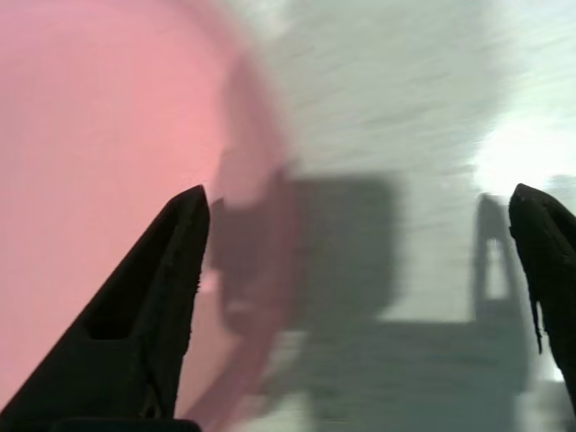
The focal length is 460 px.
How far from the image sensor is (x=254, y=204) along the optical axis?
0.562 feet

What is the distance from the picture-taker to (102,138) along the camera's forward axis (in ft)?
0.59

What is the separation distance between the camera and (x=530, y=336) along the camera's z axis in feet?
0.48

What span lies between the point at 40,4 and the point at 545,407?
233 millimetres

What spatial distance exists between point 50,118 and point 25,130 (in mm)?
13

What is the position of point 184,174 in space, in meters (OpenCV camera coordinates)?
(-0.038, -0.015, 0.174)

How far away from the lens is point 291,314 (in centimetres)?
17.1

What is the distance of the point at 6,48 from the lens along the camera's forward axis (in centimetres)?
18.9

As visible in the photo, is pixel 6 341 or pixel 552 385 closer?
pixel 552 385

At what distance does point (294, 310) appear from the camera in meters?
0.17

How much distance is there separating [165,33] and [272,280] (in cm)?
9.9

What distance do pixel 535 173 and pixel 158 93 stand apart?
0.442 feet

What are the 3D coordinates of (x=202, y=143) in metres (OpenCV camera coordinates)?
(-0.031, -0.027, 0.172)

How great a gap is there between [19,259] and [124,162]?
62mm

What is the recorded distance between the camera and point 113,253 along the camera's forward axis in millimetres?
181

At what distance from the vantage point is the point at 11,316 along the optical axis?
196 mm

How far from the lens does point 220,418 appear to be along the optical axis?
0.596 feet

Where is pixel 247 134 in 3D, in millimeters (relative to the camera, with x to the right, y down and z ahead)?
(-15, -29, 170)

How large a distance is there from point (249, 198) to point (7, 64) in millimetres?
112
